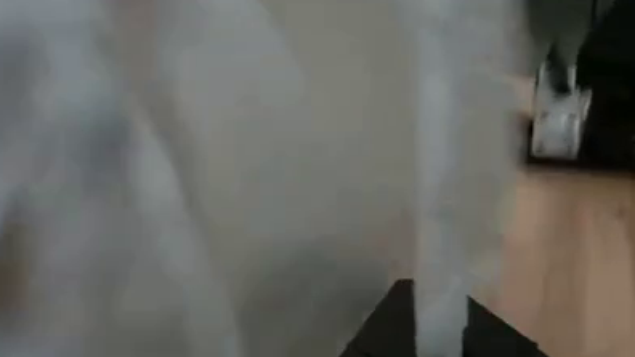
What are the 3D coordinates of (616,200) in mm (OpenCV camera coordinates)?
(317, 22, 512)

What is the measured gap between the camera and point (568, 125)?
0.54 m

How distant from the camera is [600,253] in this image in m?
0.46

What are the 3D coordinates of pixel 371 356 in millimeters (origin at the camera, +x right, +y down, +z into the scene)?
(7, 25, 70)

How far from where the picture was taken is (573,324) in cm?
41.3

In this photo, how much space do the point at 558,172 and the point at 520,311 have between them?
0.666 ft

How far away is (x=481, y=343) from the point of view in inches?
2.84

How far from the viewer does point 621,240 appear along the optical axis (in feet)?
1.54

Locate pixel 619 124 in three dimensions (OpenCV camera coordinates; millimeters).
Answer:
(306, -57, 494)

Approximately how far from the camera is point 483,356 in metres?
0.07

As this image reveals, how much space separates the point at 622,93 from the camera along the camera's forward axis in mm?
457

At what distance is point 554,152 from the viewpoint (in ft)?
1.81

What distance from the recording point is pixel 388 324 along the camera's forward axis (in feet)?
0.27
